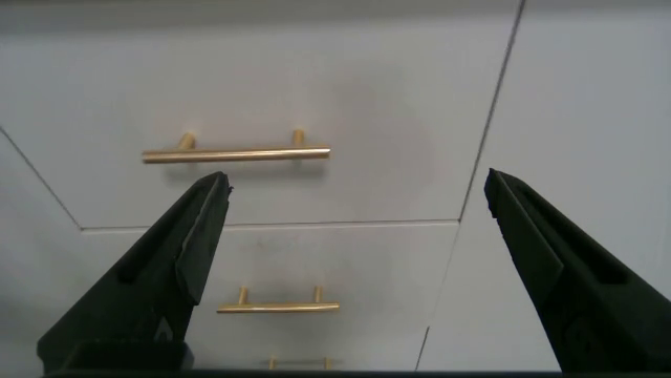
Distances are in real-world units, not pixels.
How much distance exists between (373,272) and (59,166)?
32.5cm

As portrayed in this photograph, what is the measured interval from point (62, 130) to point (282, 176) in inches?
6.89

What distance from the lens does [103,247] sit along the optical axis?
1.209 feet

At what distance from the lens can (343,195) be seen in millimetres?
321

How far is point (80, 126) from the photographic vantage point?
264 mm

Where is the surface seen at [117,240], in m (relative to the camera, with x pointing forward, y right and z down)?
(0.361, -0.229, 0.056)

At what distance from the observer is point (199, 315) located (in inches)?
18.78

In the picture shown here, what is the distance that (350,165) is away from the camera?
298 millimetres

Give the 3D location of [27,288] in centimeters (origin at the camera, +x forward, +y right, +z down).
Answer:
(43.4, -39.0, 12.8)

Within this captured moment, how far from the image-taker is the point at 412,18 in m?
0.218

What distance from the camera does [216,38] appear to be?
221 mm

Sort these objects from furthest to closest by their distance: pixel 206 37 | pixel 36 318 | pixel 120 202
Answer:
pixel 36 318 → pixel 120 202 → pixel 206 37

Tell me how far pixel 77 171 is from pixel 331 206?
226 mm

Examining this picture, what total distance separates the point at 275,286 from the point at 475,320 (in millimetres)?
289

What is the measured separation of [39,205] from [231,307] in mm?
218

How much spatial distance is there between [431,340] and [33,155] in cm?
54.2

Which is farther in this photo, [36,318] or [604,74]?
[36,318]

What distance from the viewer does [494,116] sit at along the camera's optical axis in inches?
10.45

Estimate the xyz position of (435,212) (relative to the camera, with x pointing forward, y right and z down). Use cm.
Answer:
(33.5, 9.9, 2.4)

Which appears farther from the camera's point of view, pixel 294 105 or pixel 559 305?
pixel 294 105

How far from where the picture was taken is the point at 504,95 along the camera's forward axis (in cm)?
25.4

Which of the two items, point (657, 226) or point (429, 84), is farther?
point (657, 226)

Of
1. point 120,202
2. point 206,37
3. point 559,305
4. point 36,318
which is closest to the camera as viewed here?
point 559,305
